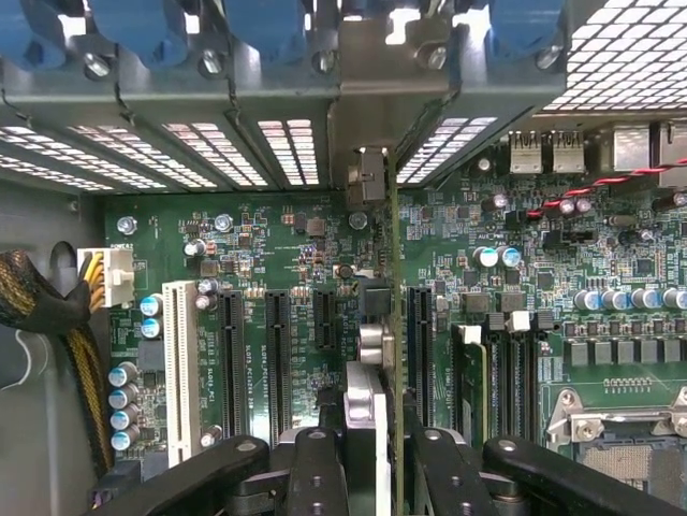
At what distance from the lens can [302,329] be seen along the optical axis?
0.186m

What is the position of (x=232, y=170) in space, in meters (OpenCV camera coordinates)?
(-0.037, -0.031, 0.142)

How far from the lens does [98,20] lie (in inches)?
2.48

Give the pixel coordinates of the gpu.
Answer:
[393,321]

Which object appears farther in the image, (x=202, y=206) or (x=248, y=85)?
(x=202, y=206)

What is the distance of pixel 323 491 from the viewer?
0.079 meters

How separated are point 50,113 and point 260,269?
4.34 inches

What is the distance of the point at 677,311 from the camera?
0.625ft

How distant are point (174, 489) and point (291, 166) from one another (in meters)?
0.096

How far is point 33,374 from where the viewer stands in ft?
0.452

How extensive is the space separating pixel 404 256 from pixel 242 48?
0.413ft

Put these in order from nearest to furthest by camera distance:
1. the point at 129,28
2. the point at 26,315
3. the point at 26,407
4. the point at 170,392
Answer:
1. the point at 129,28
2. the point at 26,315
3. the point at 26,407
4. the point at 170,392

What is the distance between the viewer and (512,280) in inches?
7.36

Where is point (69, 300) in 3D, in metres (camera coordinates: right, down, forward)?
(-0.086, 0.012, 0.132)

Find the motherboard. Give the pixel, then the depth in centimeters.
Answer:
(279, 269), 18.5 centimeters

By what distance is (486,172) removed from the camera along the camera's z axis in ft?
0.598

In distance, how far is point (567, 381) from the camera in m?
0.189

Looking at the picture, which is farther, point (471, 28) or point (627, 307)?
point (627, 307)
